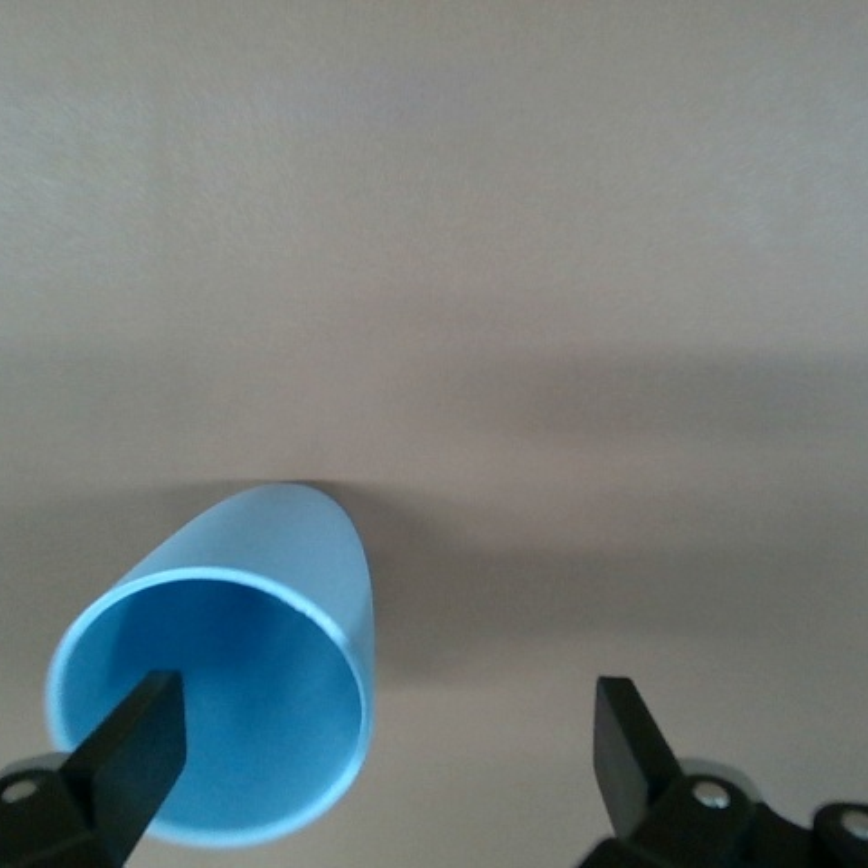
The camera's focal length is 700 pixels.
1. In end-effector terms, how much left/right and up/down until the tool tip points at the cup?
0.037 metres left and 0.032 metres down, roughly.
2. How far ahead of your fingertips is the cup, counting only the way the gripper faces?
0.055 metres along the approach axis.
